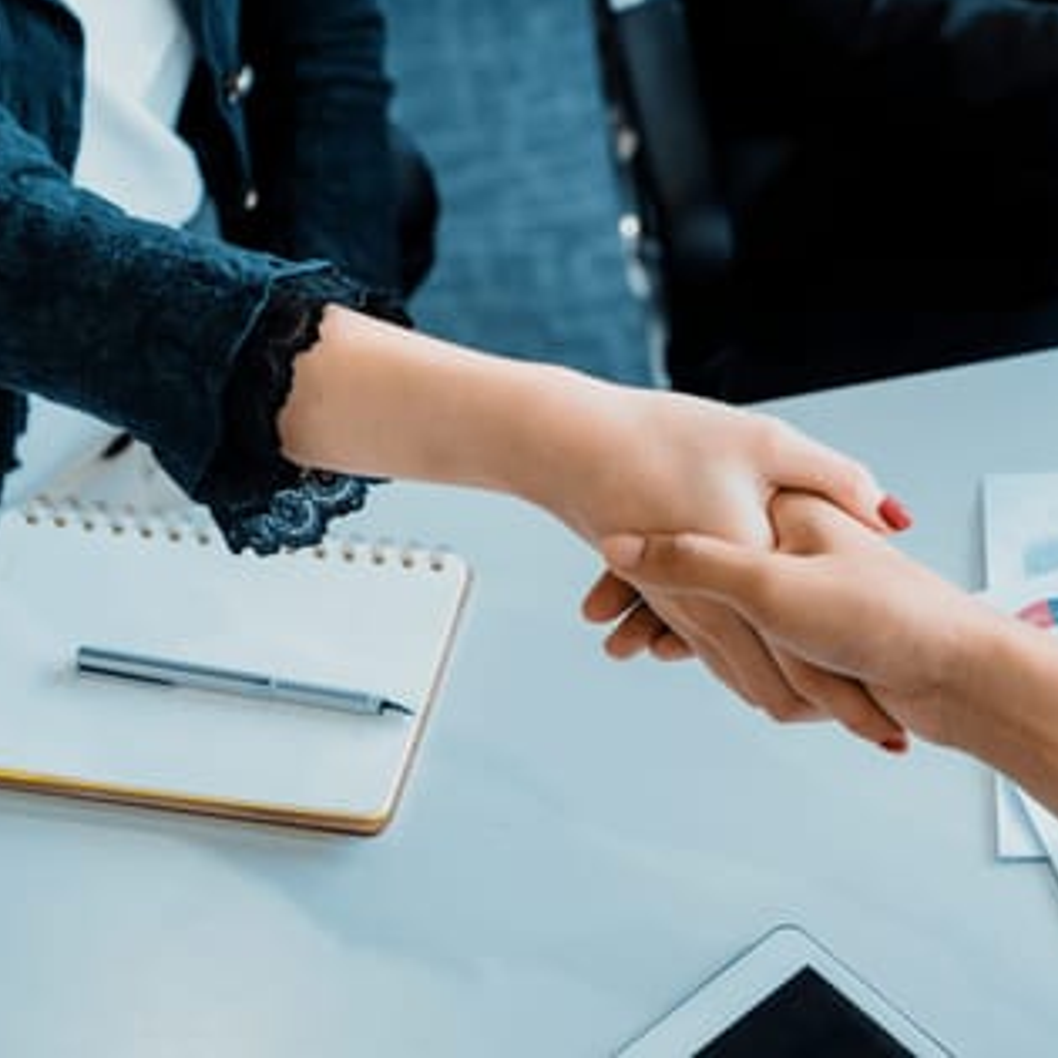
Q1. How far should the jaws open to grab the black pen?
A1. Approx. 0.01 m.

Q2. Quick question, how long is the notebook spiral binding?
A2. Approx. 0.18 m.

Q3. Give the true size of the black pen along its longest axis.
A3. Approx. 0.14 m.

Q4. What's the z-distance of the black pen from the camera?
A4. Approx. 1.27 m.

